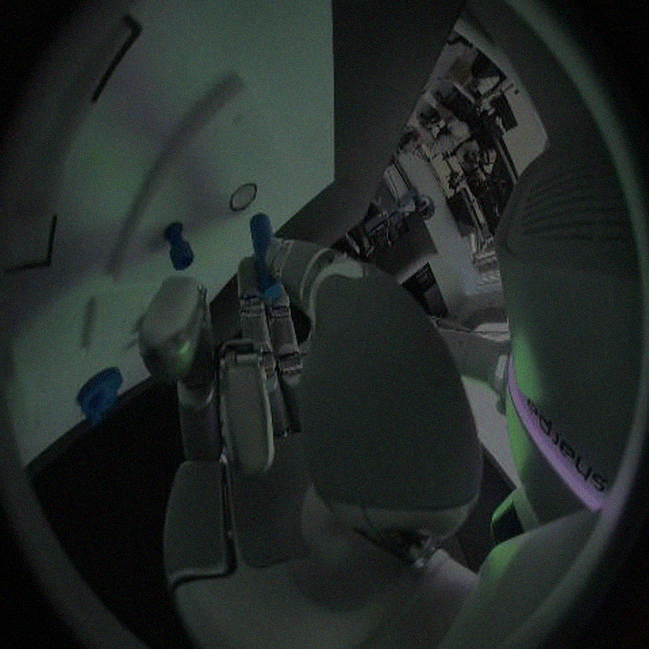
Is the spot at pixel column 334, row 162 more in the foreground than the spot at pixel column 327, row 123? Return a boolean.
False
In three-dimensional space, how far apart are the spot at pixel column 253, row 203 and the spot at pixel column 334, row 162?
Looks like 3.8 inches.
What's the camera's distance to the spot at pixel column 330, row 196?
It's roughly 9.2 inches from the lens.
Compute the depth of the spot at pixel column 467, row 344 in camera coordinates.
13.5 inches.
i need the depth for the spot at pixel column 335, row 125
Roughly 4.4 inches from the viewpoint.
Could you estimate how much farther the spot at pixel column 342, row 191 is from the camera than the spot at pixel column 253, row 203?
Close to 4.7 inches.
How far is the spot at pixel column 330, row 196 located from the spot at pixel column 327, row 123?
They're about 5.2 inches apart.
